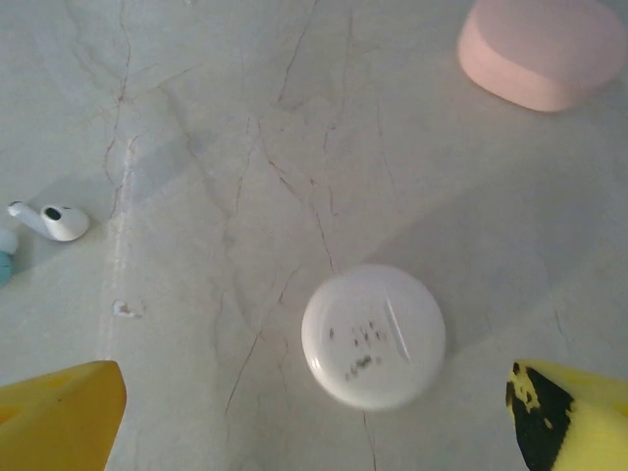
- Which of the gripper's sides, right or left, faces the white bud from the wrist camera's view?
- left
- Which half of the photo would you search to find the white bud, right or left?
- left
